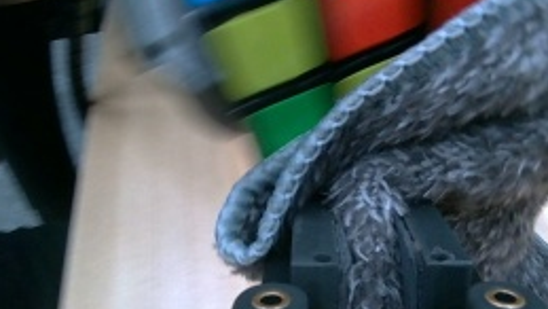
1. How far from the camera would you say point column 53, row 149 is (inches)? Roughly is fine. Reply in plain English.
From where the picture was taken, point column 53, row 149 is about 18 in away.
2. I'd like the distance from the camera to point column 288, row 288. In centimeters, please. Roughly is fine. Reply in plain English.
Along the camera's viewing axis, point column 288, row 288 is 7 cm out.
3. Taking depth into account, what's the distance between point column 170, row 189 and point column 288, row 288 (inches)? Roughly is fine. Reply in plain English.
A string stretched from point column 170, row 189 to point column 288, row 288 would measure 7 in.
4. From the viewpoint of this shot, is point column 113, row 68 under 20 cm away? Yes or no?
no
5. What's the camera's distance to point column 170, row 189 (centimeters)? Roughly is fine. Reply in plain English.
The distance between the lens and point column 170, row 189 is 25 cm.
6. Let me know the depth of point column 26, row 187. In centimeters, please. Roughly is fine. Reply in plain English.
Point column 26, row 187 has a depth from the camera of 47 cm.
